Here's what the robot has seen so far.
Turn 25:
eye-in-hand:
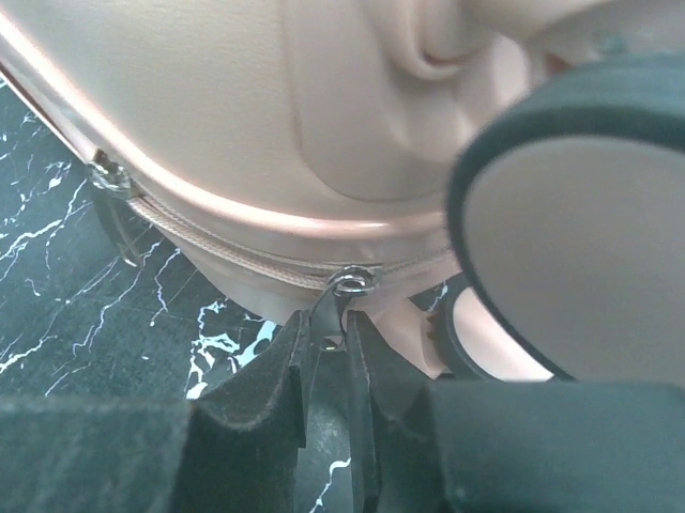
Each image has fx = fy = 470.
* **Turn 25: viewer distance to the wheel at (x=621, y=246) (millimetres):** 53
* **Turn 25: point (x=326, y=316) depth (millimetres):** 137
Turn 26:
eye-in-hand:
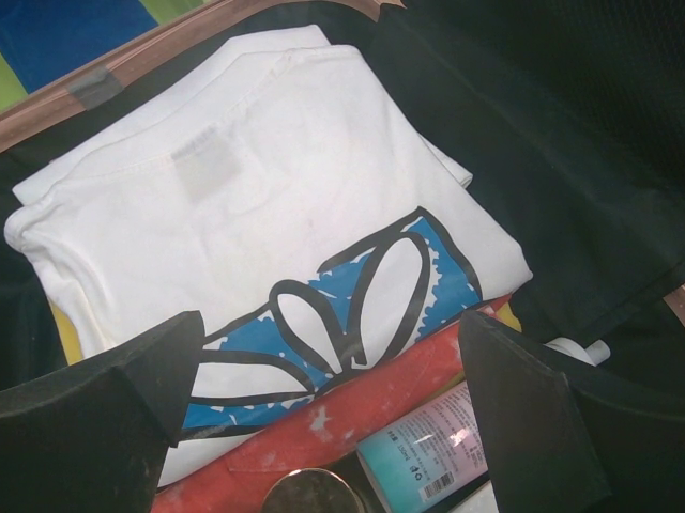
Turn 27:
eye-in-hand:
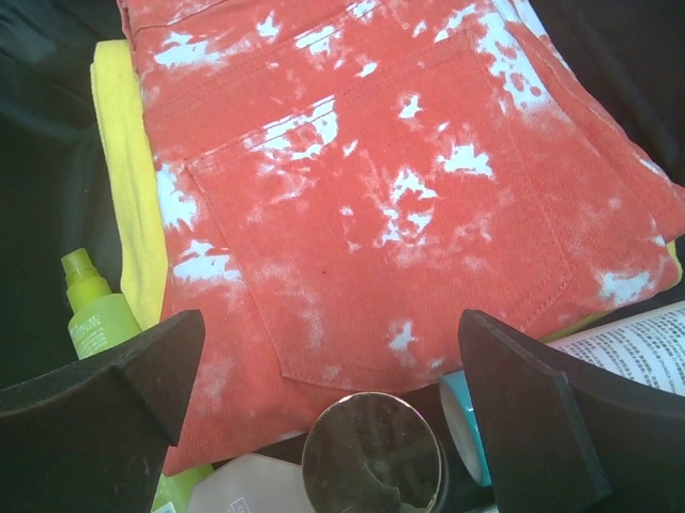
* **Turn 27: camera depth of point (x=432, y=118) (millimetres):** 223
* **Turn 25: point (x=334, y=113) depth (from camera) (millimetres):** 76
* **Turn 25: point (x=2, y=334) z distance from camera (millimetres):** 230
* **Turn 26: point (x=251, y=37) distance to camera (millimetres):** 319
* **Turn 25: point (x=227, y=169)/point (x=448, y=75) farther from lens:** point (x=227, y=169)
